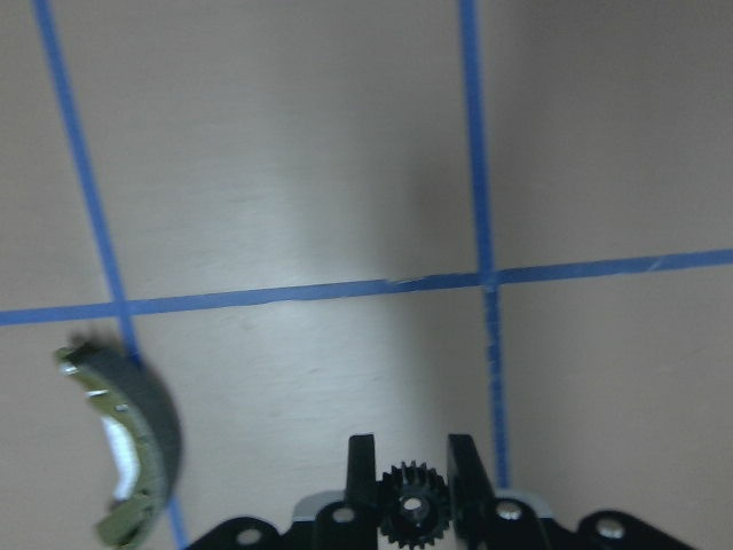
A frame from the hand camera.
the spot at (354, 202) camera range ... 32.7 cm
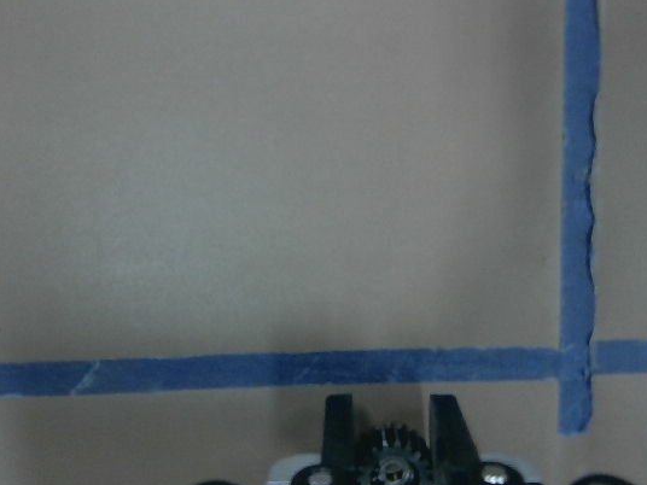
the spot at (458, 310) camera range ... 15.9 cm
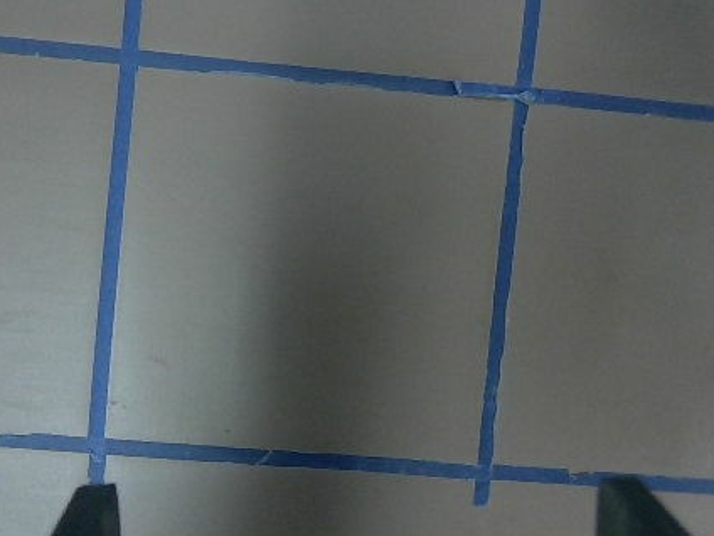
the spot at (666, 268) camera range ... 51.8 cm
